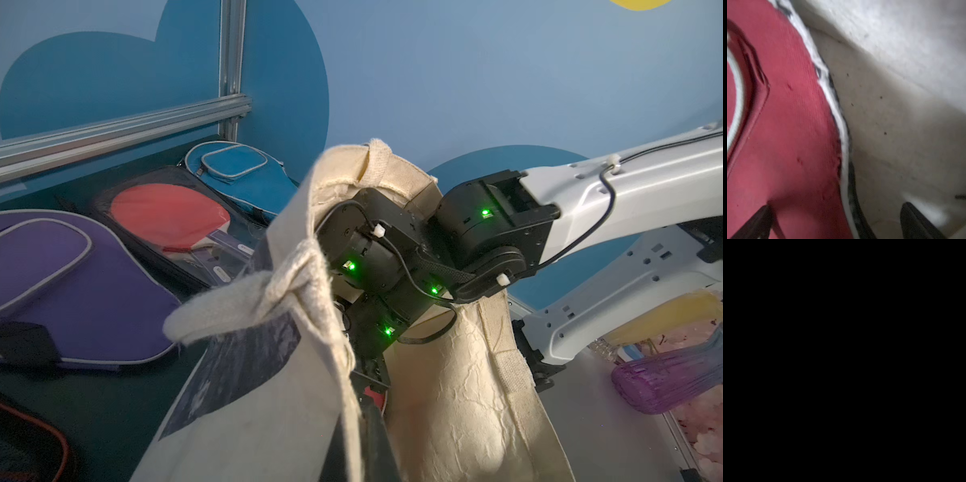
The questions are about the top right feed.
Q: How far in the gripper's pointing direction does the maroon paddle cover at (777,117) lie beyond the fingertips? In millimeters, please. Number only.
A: 24
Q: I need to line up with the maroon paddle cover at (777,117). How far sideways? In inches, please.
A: left 1.3
